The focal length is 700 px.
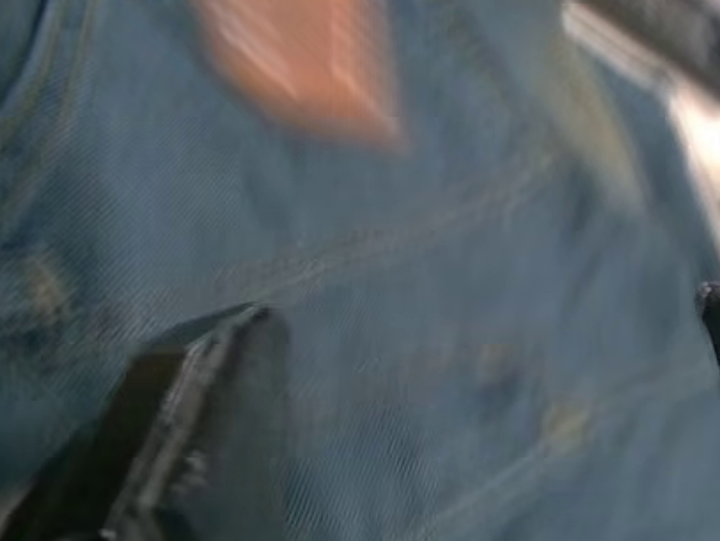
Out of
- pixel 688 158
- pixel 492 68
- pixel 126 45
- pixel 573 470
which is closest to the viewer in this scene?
pixel 126 45

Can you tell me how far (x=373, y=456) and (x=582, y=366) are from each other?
10.4cm

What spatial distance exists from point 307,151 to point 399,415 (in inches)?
3.17

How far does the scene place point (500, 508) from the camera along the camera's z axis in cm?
18.5

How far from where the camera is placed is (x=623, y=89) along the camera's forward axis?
14.72 inches

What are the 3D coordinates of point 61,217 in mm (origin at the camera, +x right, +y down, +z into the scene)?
(-63, -11, 155)

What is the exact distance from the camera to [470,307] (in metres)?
0.228

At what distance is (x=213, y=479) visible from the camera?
67mm

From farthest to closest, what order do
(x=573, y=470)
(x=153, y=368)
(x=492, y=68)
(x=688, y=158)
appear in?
(x=688, y=158), (x=492, y=68), (x=573, y=470), (x=153, y=368)

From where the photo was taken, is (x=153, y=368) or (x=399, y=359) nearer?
(x=153, y=368)

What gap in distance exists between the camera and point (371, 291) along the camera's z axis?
20.5 cm

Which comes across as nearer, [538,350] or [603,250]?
[538,350]

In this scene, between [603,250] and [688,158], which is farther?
[688,158]

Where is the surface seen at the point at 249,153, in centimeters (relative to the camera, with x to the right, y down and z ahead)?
(-2.9, -3.1, 19.4)

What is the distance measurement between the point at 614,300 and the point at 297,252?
0.141 meters

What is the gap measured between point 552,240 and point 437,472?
12.3cm

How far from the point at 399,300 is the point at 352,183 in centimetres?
3.8

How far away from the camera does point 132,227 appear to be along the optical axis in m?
0.165

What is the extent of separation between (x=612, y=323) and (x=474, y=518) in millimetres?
117

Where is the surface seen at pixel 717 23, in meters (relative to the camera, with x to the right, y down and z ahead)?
(0.251, -0.174, 0.470)

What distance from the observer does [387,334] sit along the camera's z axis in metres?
0.200

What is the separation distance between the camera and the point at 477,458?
0.627 feet

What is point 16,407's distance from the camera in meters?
0.133
